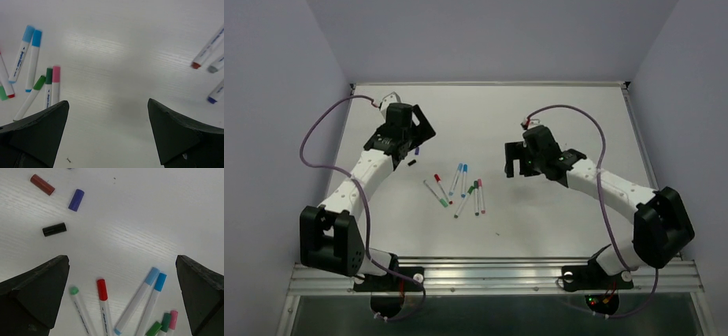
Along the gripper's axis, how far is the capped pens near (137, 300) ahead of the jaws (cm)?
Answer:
About 4.1 cm along the axis.
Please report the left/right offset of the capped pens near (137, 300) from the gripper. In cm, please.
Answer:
Estimate: 1.9 cm to the right.
